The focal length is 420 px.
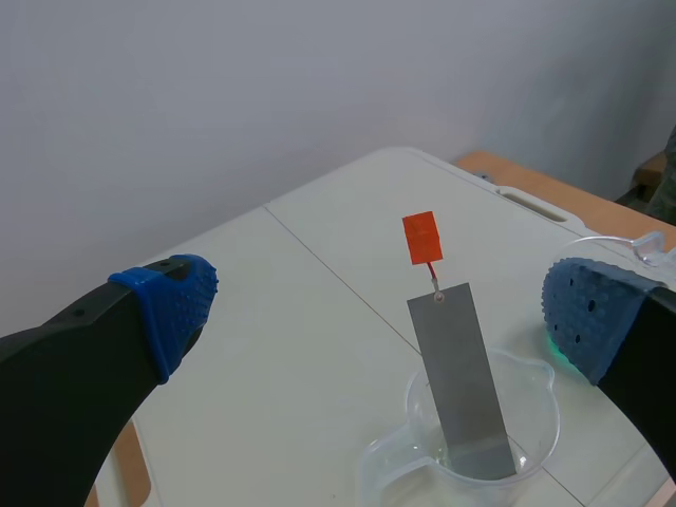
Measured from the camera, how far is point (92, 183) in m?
0.604

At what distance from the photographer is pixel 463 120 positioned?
0.956m

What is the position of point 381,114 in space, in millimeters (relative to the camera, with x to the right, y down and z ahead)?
(80, -294, 826)

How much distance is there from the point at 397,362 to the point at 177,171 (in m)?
0.480

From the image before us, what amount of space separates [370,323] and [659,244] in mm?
272

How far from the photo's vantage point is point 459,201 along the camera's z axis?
58.5 cm

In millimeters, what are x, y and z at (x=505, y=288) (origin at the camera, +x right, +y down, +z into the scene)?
(178, 29, 451)

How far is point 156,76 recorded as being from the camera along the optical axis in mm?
584

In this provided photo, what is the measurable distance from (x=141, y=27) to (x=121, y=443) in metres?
0.513

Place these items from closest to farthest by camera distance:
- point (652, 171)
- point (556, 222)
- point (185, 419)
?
point (185, 419), point (556, 222), point (652, 171)

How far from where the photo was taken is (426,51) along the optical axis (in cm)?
80.6

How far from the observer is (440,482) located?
31.4cm

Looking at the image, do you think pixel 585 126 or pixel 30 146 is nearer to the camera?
pixel 30 146

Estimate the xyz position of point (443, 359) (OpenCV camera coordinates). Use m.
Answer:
(0.071, 0.069, 0.291)

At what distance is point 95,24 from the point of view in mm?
520

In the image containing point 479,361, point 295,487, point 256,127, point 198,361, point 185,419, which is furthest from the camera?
point 256,127

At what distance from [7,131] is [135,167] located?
15.4cm

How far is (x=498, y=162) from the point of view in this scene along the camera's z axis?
3.450ft

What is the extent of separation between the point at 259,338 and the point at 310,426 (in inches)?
4.72

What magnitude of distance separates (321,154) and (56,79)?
1.398 feet

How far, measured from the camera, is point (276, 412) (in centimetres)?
37.8

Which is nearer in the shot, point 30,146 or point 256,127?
point 30,146

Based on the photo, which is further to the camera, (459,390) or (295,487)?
(295,487)
